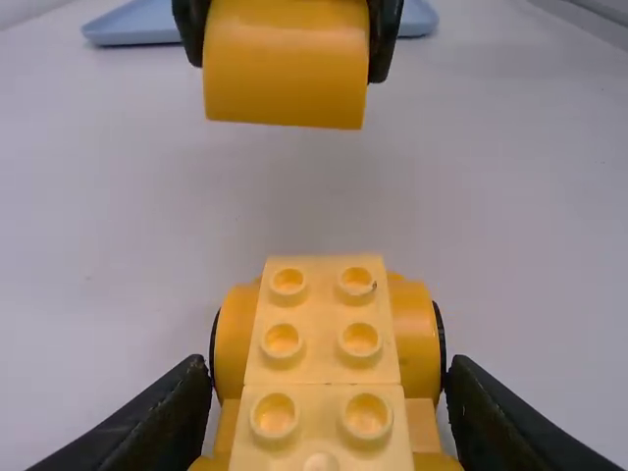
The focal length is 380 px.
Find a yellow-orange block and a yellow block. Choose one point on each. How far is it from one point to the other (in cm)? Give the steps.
Yellow-orange block: pixel (292, 427), depth ≈ 6.3 cm
Yellow block: pixel (287, 61), depth ≈ 6.8 cm
Offset in the image plane ≈ 6.3 cm
Depth offset = 6.8 - 6.3 = 0.5 cm
Distance = √(offset in the image plane² + depth offset²) = √(6.3² + 0.5²) = 6.3 cm
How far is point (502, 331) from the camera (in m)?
0.129
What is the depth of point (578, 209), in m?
0.176
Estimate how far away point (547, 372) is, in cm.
11.7
